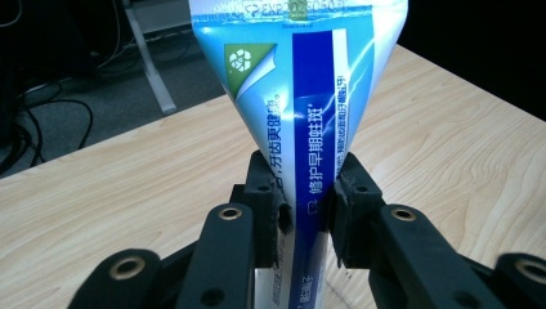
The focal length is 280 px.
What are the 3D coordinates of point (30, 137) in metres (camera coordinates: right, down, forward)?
(-1.093, -0.080, 1.247)

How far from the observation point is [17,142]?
4.010 ft

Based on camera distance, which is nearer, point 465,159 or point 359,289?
point 359,289

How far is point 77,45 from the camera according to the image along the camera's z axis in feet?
3.872

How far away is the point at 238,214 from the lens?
0.071 metres

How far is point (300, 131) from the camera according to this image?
0.264 feet

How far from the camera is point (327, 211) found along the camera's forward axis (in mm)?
89

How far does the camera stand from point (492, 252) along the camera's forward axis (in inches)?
10.97

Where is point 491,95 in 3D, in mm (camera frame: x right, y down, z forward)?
(348, -94, 442)

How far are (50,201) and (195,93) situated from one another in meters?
1.205

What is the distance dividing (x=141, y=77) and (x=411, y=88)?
1.489m

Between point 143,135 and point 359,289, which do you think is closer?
point 359,289

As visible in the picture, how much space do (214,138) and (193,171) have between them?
6.0 centimetres

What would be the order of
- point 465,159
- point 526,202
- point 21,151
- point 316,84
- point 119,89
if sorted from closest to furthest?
point 316,84 < point 526,202 < point 465,159 < point 21,151 < point 119,89

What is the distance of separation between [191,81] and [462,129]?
1380 mm

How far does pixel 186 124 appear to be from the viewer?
1.314 feet

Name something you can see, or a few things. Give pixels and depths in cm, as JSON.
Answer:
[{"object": "blue-and-white toothpaste tube", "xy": [303, 110], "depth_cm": 7.8}]

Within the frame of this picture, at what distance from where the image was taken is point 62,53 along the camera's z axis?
122.2cm
